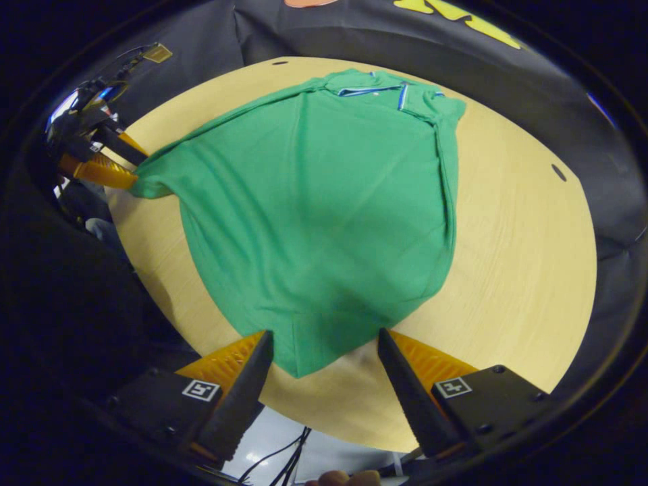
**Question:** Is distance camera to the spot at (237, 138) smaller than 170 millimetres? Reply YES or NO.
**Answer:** NO

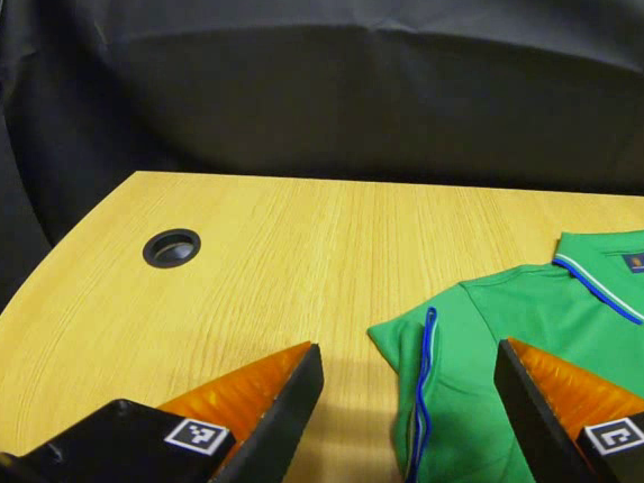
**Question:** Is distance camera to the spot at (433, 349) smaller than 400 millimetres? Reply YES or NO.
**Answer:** YES

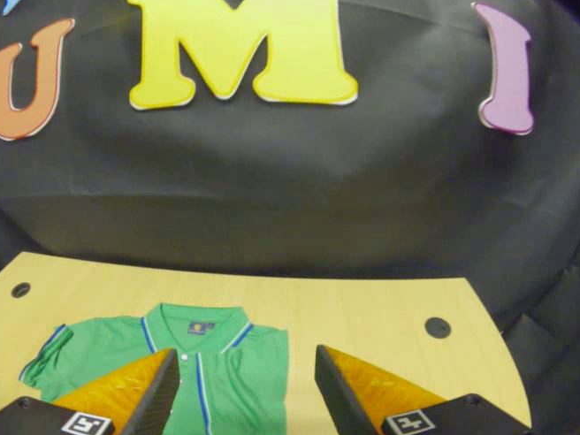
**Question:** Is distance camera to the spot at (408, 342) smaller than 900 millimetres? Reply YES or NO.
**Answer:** YES

